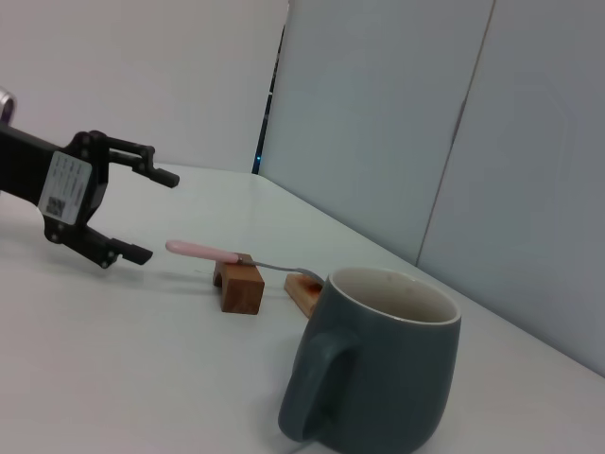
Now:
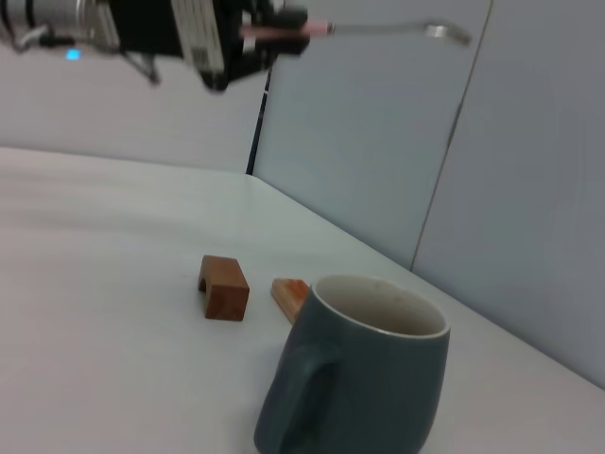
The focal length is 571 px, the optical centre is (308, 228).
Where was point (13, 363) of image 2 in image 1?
[45, 355]
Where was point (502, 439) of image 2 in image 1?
[510, 423]
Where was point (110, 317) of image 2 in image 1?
[132, 311]
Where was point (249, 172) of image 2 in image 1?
[254, 172]
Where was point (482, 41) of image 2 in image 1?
[484, 40]
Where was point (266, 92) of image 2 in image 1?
[270, 93]
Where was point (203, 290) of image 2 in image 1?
[219, 285]
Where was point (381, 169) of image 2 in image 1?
[386, 167]
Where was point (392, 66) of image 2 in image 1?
[396, 66]
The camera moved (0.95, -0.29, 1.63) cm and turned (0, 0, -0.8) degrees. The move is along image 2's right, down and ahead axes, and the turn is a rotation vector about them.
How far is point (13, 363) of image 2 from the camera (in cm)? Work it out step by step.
Match in image 1: (45, 355)
Lens distortion: small
Without the rotation = (45, 355) rotated by (0, 0, 0.8) degrees = (43, 351)
Parallax in x = 43 - 13 = 30 px
Pixels from centre = 43 - 308 = -265 px
Depth = (focal length * move right - pixels from centre * move ahead) / parallax = (571 * 0.95 - (-265) * 1.63) / 30 = (542.45 - (-431.95)) / 30 = 974.4 / 30 = 32.5 cm
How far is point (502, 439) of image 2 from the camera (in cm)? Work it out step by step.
Match in image 1: (510, 423)
Lens distortion: small
Without the rotation = (510, 423) rotated by (0, 0, 0.8) degrees = (507, 426)
Parallax in y = 426 - 439 = -13 px
Pixels from centre = 426 - 228 = 198 px
Depth = (focal length * move down - pixels from centre * move ahead) / parallax = (571 * (-0.29) - 198 * 1.63) / (-13) = (-165.59 - 322.74) / (-13) = -488.33 / (-13) = 37.6 cm
